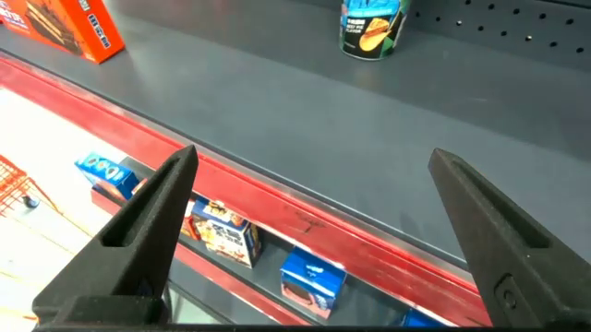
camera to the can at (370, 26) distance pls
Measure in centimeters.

Somewhere near 31.1 centimeters.

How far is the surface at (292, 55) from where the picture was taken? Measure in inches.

I'd estimate 13.1 inches.

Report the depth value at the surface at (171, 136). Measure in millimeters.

Roughly 260 millimeters from the viewpoint.

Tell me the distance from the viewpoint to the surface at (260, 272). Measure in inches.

It's about 21.1 inches away.

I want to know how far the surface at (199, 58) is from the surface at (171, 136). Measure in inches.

Looks like 4.3 inches.

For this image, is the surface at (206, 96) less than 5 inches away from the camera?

no

